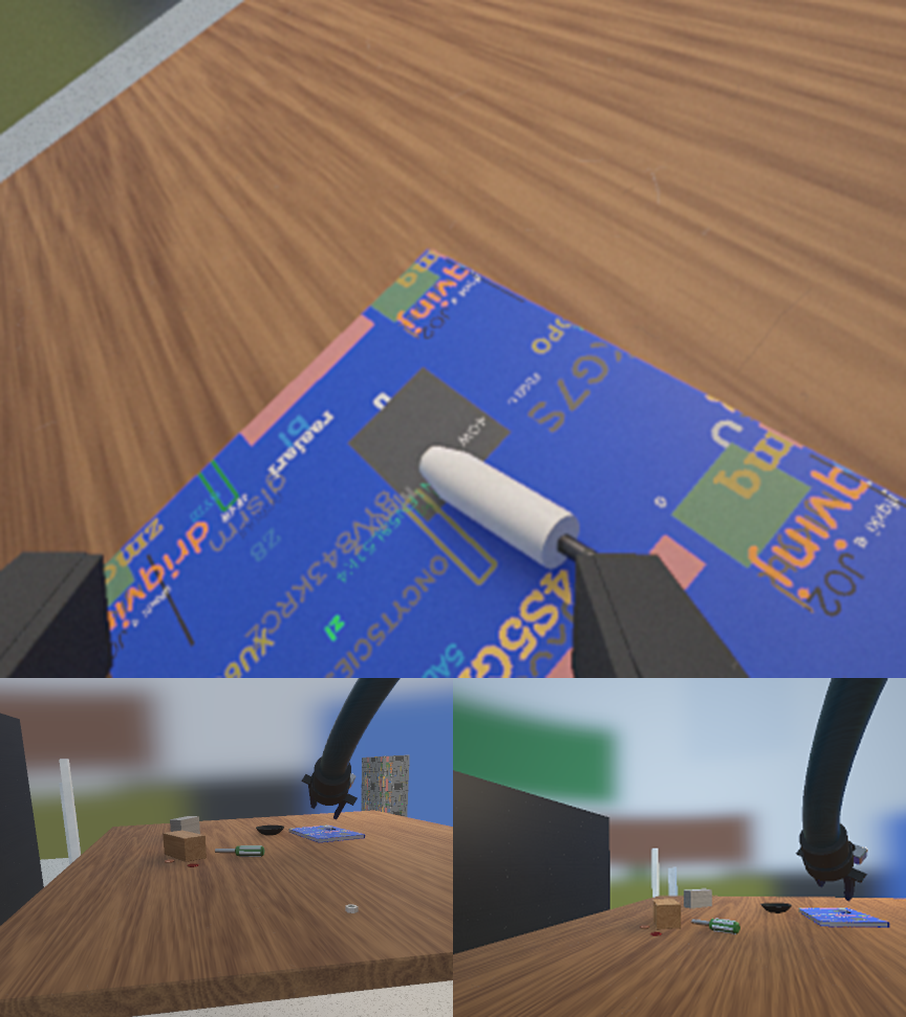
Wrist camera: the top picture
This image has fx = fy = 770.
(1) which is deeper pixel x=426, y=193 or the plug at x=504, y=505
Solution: pixel x=426, y=193
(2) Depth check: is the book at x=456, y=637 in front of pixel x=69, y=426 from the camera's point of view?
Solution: yep
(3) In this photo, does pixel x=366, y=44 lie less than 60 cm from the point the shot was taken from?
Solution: yep
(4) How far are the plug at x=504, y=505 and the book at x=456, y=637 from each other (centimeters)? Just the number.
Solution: 2.4
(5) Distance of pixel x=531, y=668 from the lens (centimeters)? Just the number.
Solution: 12.9
